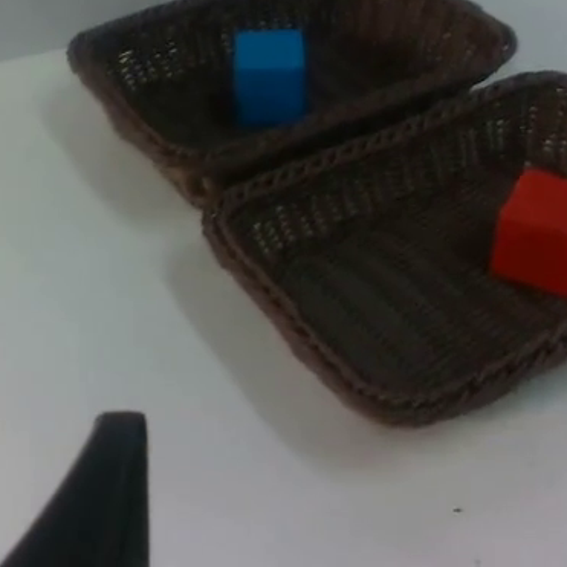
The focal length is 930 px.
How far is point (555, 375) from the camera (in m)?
0.533
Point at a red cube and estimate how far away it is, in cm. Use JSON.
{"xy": [552, 214], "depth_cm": 53.9}
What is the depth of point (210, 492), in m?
0.485
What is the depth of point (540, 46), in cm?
78.8
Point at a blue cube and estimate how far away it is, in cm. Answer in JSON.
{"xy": [269, 58], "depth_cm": 66.0}
